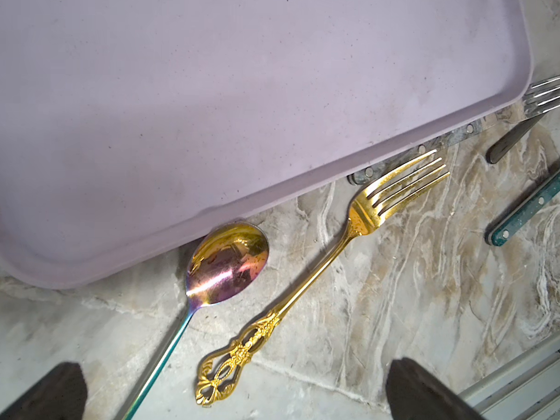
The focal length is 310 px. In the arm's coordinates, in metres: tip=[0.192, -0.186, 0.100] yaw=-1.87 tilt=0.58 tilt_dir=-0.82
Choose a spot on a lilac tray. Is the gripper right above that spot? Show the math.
Lilac tray: at (164, 66)
Where the gripper would land: (193, 298)
Error right in the picture ≈ -0.016 m
Error up in the picture ≈ 0.121 m
Picture right, in the arm's axes = (cos(yaw), sin(yaw)) = (cos(-1.87), sin(-1.87)) = (-0.295, -0.956)
Picture up, in the arm's axes = (-sin(yaw), cos(yaw)) = (0.956, -0.295)
Move = error right × picture right + error up × picture up = -0.016 × (-0.295, -0.956) + 0.121 × (0.956, -0.295) = (0.120, -0.020) m
Goal = tip + move = (0.192, -0.186) + (0.120, -0.020) = (0.312, -0.206) m
Distance to move = √(0.120² + (-0.020)²) = 0.122 m
Lined up (within 0.02 m)? 0.122 ≥ 0.02, so no
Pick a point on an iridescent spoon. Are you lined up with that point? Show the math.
Iridescent spoon: at (229, 259)
Where the gripper would land: (193, 298)
Error right in the picture ≈ 0.018 m
Error up in the picture ≈ 0.021 m
Picture right, in the arm's axes = (cos(yaw), sin(yaw)) = (cos(-1.87), sin(-1.87)) = (-0.295, -0.956)
Picture up, in the arm's axes = (-sin(yaw), cos(yaw)) = (0.956, -0.295)
Move = error right × picture right + error up × picture up = 0.018 × (-0.295, -0.956) + 0.021 × (0.956, -0.295) = (0.015, -0.023) m
Goal = tip + move = (0.192, -0.186) + (0.015, -0.023) = (0.207, -0.209) m
Distance to move = √(0.015² + (-0.023)²) = 0.027 m
Lined up (within 0.02 m)? 0.027 ≥ 0.02, so no
